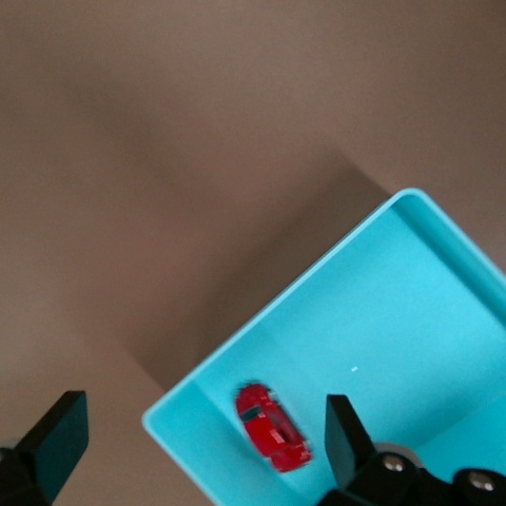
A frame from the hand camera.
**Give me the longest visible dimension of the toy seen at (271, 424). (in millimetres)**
Approximately 93 mm.

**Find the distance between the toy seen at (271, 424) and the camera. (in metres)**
That's 0.39 m.

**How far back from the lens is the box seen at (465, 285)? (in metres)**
That's 0.38 m.

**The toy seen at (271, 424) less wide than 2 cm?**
no

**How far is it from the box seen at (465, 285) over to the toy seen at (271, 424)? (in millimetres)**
It's about 228 mm.

